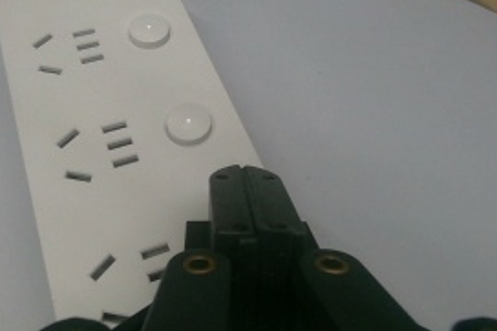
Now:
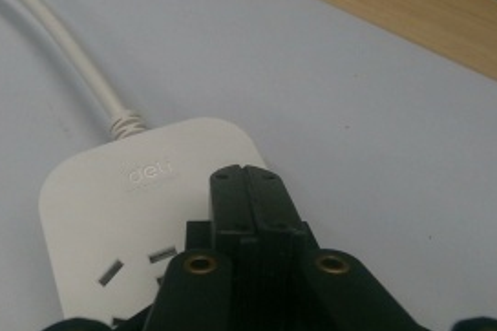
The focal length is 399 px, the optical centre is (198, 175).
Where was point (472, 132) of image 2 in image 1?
[374, 5]
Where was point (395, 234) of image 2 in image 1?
[293, 70]
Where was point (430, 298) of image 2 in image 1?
[313, 113]
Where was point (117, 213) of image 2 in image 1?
[53, 7]
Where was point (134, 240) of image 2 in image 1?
[63, 24]
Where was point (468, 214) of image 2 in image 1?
[358, 60]
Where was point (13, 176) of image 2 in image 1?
out of view
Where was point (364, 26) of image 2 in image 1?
out of view
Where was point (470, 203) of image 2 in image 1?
[361, 53]
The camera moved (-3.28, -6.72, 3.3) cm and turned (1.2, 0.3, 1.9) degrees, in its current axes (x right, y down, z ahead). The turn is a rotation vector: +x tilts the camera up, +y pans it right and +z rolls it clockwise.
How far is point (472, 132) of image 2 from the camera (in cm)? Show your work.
In image 1: (374, 5)
Lens distortion: small
Without the rotation = (374, 5) rotated by (-1.2, -0.3, -1.9) degrees = (364, 10)
Disparity in y = 10 - 132 = -122 px
Pixels from centre = 10 - 175 = -165 px
Depth = (focal length * move down - pixels from centre * move ahead) / disparity = (399 * (-6.72) - (-165) * 3.3) / (-122) = (-2681.28 - (-544.5)) / (-122) = -2136.78 / (-122) = 17.5 cm
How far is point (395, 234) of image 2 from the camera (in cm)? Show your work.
In image 1: (293, 70)
Lens distortion: small
Without the rotation = (293, 70) rotated by (-1.2, -0.3, -1.9) degrees = (287, 76)
Disparity in y = 76 - 234 = -158 px
Pixels from centre = 76 - 175 = -99 px
Depth = (focal length * move down - pixels from centre * move ahead) / disparity = (399 * (-6.72) - (-99) * 3.3) / (-158) = (-2681.28 - (-326.7)) / (-158) = -2354.58 / (-158) = 14.9 cm
